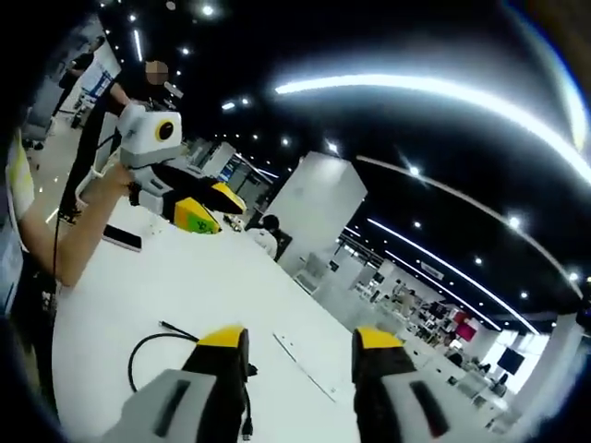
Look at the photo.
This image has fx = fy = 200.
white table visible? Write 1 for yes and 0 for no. 1
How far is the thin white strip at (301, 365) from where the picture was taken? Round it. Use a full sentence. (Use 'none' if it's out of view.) In this image, the depth of the thin white strip at (301, 365) is roughly 0.5 m.
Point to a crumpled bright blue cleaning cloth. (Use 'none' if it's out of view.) none
